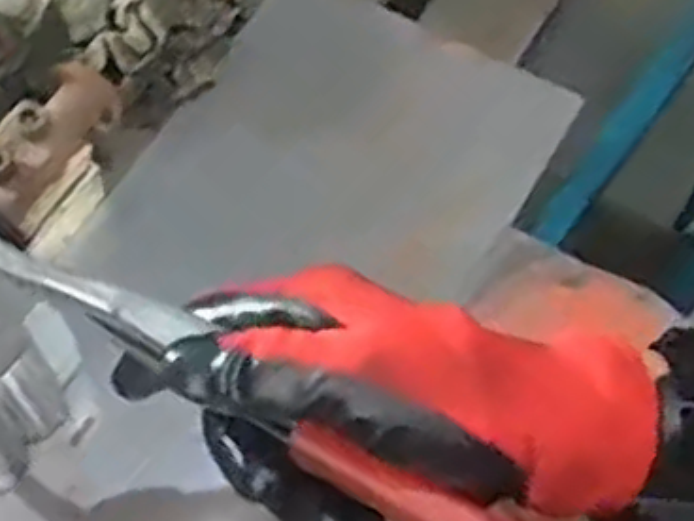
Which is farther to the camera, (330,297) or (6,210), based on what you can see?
(6,210)

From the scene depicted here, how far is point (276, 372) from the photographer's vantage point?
338 millimetres

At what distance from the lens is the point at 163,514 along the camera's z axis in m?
0.55

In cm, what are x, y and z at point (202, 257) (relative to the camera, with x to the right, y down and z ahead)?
(-9.9, -0.2, 77.9)

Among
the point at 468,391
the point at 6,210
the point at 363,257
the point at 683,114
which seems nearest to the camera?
the point at 468,391

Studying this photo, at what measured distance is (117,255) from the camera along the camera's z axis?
78.2 centimetres

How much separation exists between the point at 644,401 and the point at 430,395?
0.06m

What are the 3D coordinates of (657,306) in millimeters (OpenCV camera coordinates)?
(151, 23, 573)

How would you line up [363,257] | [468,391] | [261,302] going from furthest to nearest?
[363,257] → [261,302] → [468,391]

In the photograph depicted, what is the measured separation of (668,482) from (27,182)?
1.102 feet

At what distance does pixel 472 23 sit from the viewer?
2.540 feet

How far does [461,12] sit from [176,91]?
0.719 feet

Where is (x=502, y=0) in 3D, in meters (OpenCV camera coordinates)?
(0.101, -0.169, 0.752)

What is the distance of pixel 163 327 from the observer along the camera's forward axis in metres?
0.37

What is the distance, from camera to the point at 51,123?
56.7 centimetres

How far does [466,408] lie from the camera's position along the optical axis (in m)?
0.34

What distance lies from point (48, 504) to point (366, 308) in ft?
0.84

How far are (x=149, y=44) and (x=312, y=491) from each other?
0.33 metres

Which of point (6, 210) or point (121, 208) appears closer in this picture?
point (6, 210)

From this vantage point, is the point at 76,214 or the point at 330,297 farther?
the point at 76,214

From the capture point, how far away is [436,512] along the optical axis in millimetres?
364

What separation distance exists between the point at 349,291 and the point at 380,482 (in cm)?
6.1

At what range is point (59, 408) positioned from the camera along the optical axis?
21.64 inches
